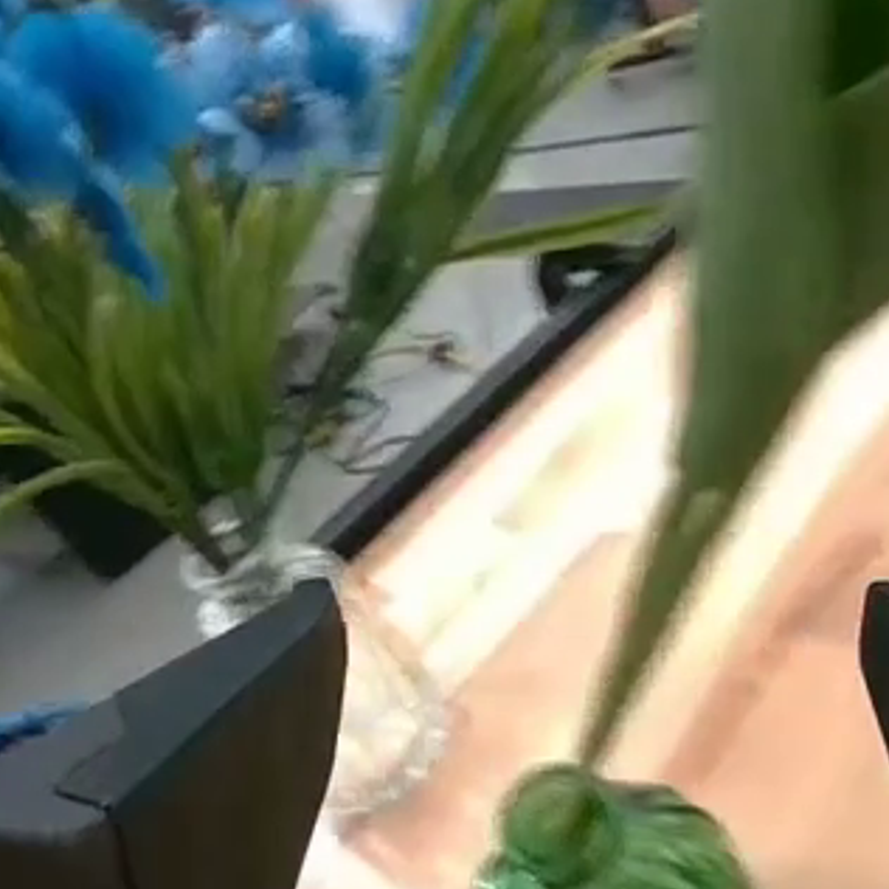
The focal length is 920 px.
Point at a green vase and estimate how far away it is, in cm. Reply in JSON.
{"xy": [614, 879], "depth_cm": 20.4}
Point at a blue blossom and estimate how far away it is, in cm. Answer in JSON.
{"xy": [82, 54], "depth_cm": 16.5}
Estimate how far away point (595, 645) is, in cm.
35.1
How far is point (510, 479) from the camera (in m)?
0.471
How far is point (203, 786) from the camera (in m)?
0.070
